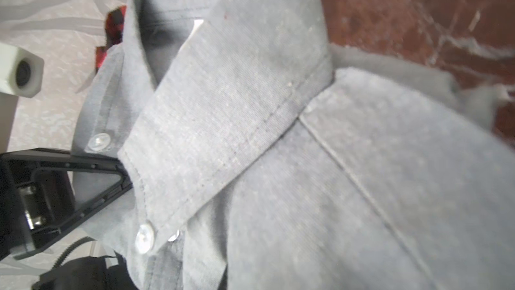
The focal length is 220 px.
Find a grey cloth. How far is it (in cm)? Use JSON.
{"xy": [358, 174], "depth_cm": 5.9}
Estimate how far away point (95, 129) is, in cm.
16.0
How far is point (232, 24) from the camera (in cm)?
8.0
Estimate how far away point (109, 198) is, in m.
0.173
